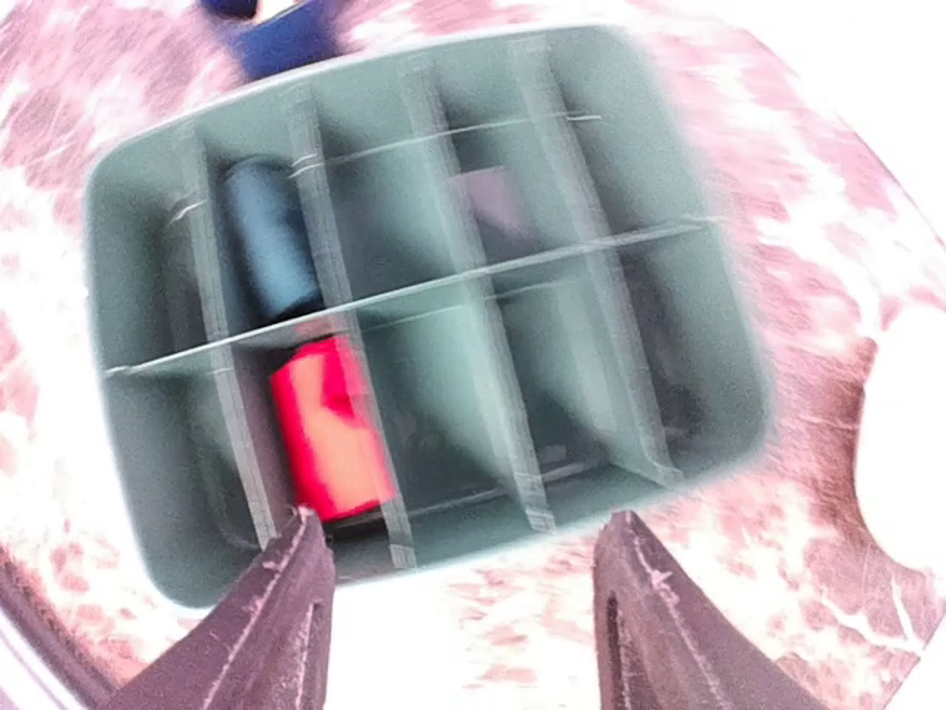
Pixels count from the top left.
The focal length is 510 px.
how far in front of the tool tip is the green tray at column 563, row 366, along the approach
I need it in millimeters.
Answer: 183 millimeters
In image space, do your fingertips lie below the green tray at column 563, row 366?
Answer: yes
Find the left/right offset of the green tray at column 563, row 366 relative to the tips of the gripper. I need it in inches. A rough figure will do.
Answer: right: 2 inches
